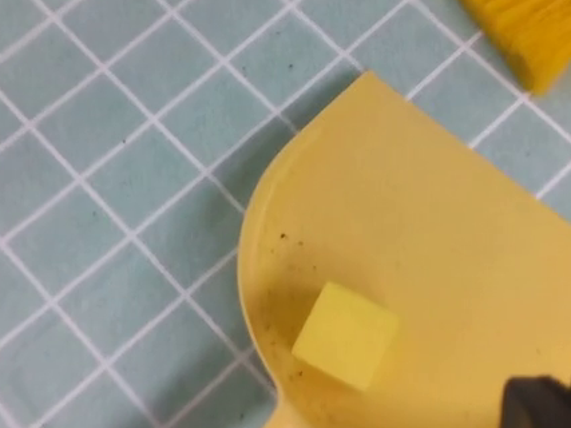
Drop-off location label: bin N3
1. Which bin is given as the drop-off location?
Bin N3
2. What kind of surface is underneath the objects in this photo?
It is a pale blue-green tiled surface with white grid lines.
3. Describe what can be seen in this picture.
A yellow dustpan holding a small yellow cube and a few dark specks sits on a tiled surface, with orange-yellow bristles at the top right and a dark gripper part at the lower right edge.
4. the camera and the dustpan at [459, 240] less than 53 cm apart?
yes
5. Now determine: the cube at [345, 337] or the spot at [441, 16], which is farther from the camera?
the spot at [441, 16]
